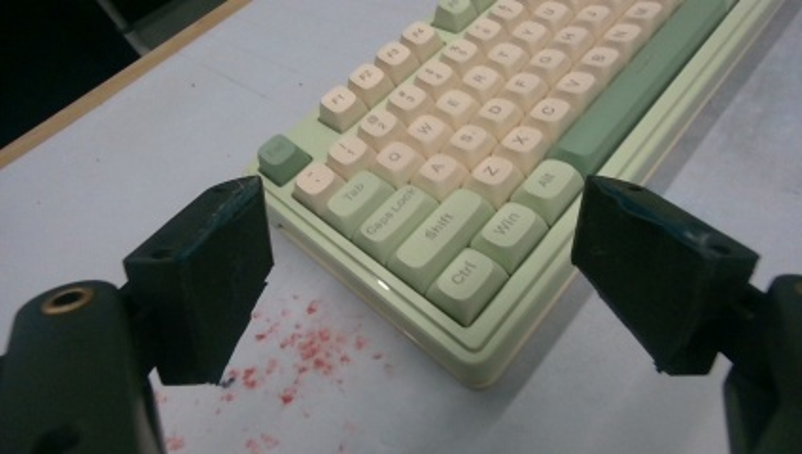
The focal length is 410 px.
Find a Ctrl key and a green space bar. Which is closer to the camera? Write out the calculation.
Ctrl key: at (471, 279), depth ≈ 13.1 cm
Green space bar: at (606, 123), depth ≈ 15.5 cm
Comparison: 13.1 < 15.5
Closer to the camera: Ctrl key
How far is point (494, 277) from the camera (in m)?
0.13
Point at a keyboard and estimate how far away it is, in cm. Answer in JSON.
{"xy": [523, 95], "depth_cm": 17.2}
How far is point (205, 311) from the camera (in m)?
0.07
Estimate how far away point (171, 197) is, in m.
0.24
